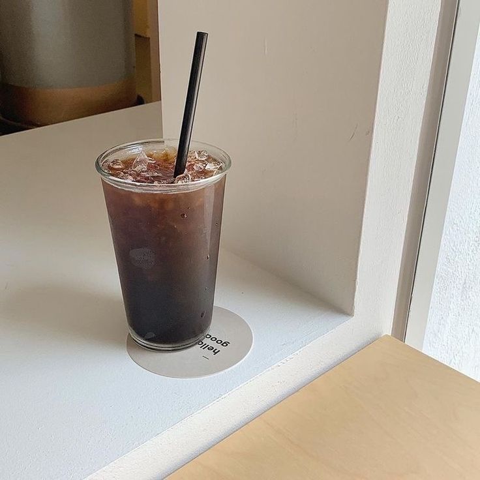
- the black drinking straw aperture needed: 0.7 cm
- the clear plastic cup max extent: 14.4 cm
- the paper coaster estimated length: 8.6 cm
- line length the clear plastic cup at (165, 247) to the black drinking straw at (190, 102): 9.8 cm
